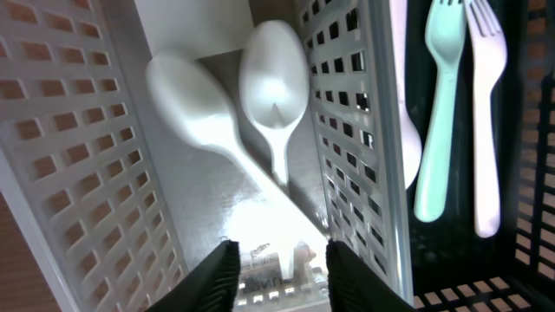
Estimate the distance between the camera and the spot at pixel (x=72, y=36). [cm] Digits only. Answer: 12.5
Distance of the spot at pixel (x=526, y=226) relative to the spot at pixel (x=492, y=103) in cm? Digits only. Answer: 8.6
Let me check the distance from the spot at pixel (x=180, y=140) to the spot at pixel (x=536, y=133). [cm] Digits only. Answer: 21.4
